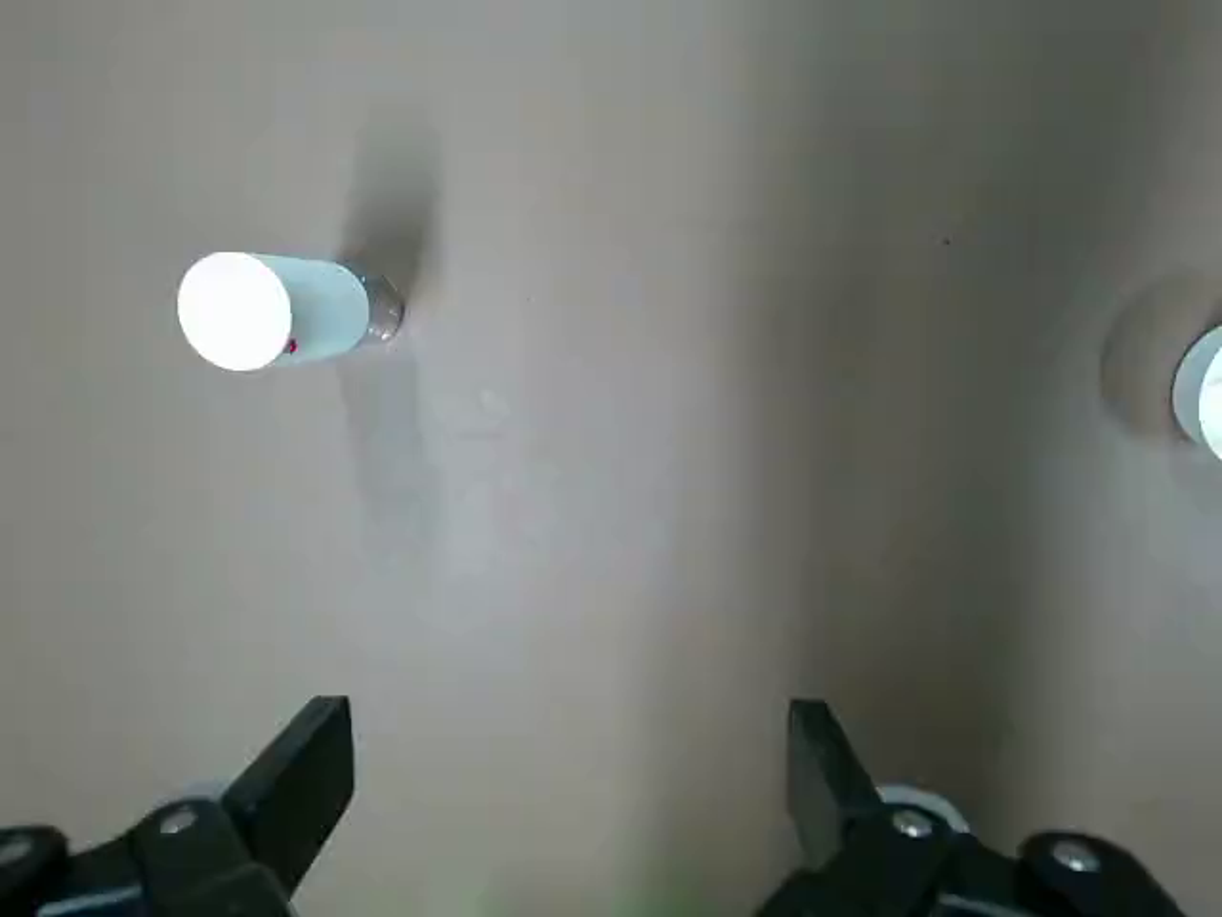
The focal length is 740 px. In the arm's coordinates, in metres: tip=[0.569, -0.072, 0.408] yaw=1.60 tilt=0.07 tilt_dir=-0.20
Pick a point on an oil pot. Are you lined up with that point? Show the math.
Oil pot: pixel (270, 312)
Spot straight below the gripper: (621, 428)
Gap right in the picture ≈ -0.173 m
Gap up in the picture ≈ 0.086 m
Picture right, in the arm's axes = (cos(yaw), sin(yaw)) = (cos(1.60), sin(1.60)) = (-0.029, 1.000)
Picture up, in the arm's axes = (-sin(yaw), cos(yaw)) = (-1.000, -0.029)
Move = gap right × picture right + gap up × picture up = -0.173 × (-0.029, 1.000) + 0.086 × (-1.000, -0.029) = (-0.081, -0.175) m
Goal = tip + move = (0.569, -0.072) + (-0.081, -0.175) = (0.488, -0.247) m
Distance to move = √((-0.081)² + (-0.175)²) = 0.193 m
Lined up (within 0.02 m)? 0.193 ≥ 0.02, so no
